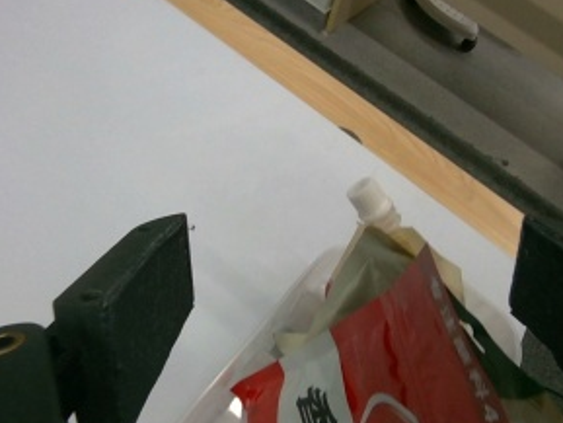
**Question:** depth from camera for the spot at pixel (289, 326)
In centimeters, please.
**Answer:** Around 33.3 centimeters.

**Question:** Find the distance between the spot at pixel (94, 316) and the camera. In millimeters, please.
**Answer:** Around 66 millimeters.

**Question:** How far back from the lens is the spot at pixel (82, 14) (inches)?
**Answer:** Around 18.5 inches.

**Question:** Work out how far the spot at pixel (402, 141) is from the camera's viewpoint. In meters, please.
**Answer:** Around 0.501 meters.

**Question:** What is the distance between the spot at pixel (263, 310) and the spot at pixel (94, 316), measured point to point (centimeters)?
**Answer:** Around 27.7 centimeters.

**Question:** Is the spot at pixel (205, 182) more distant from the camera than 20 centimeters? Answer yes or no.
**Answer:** Yes.

